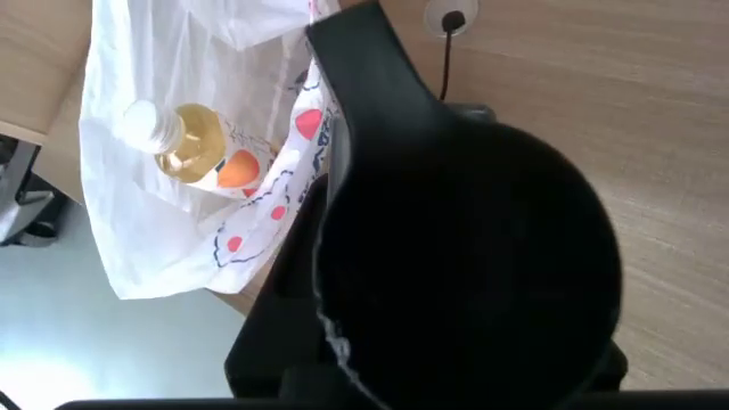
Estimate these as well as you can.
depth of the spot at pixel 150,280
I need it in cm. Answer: 31.9 cm.
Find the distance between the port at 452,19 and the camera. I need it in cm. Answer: 40.2 cm.
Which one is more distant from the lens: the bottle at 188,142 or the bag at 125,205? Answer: The bag.
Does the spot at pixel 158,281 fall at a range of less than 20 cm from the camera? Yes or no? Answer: No.
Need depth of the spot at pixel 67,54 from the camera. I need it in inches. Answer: 24.2 in.
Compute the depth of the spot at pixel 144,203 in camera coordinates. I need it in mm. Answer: 350 mm.
